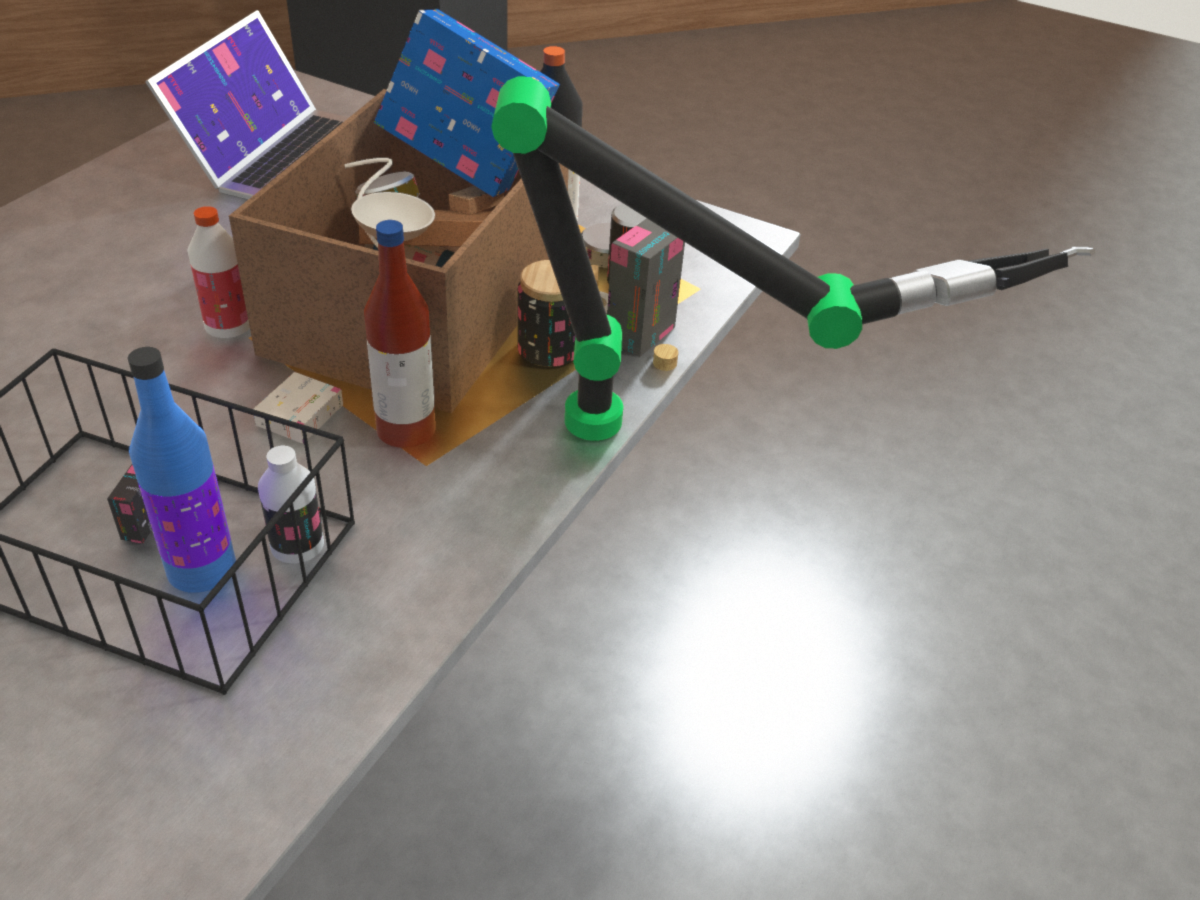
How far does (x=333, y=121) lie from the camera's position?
81.52 inches

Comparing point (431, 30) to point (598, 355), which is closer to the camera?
point (598, 355)

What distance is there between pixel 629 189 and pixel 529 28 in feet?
12.049

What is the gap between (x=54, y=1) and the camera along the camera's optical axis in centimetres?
394.1

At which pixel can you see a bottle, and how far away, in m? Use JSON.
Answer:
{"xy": [177, 482], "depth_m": 1.161}

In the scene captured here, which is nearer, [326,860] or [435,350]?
[435,350]

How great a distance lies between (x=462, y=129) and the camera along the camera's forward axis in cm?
159.0

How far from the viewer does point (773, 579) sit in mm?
2591

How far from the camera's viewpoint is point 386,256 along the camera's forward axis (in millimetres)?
1297

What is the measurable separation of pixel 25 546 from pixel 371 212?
0.657 metres

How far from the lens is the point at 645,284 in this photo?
1.544 meters

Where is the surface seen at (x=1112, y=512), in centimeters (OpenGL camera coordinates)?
(125.4, -15.3, -281.0)

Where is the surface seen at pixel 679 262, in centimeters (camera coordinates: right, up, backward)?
(11.1, 26.1, -159.8)

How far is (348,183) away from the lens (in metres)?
1.678

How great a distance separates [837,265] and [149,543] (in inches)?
104.68

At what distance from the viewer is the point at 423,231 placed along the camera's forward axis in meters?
1.530

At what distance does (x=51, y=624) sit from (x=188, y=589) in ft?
0.461
